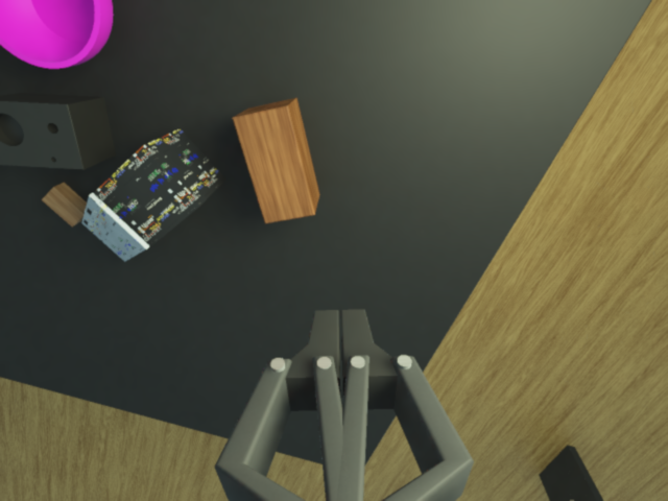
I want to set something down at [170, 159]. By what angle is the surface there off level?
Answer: 90°
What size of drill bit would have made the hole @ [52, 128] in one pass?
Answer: 1.0 centimetres
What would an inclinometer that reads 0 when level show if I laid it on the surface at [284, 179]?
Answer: 0°
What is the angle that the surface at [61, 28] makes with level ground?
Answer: 0°
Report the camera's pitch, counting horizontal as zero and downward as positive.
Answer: 63°
